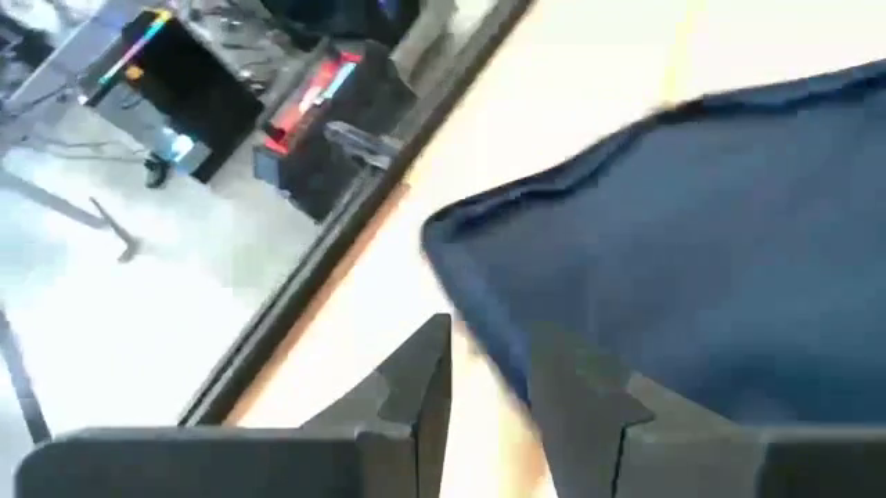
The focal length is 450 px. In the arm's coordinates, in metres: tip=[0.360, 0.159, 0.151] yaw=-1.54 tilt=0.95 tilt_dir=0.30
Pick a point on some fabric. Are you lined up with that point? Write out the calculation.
Fabric: pixel (692, 237)
Going straight down, the gripper lands at: (566, 428)
Error right in the image ≈ 0.081 m
Error up in the image ≈ 0.094 m
Image right, in the arm's axes = (cos(yaw), sin(yaw)) = (cos(-1.54), sin(-1.54)) = (0.031, -1.000)
Image up, in the arm's axes = (-sin(yaw), cos(yaw)) = (1.000, 0.031)
Move = error right · image right + error up · image up = 0.081 · (0.031, -1.000) + 0.094 · (1.000, 0.031) = (0.097, -0.078) m
Goal = tip + move = (0.360, 0.159) + (0.097, -0.078) = (0.457, 0.081) m
Distance to move = √(0.097² + (-0.078)²) = 0.124 m
Lined up (within 0.02 m)? 0.124 ≥ 0.02, so no
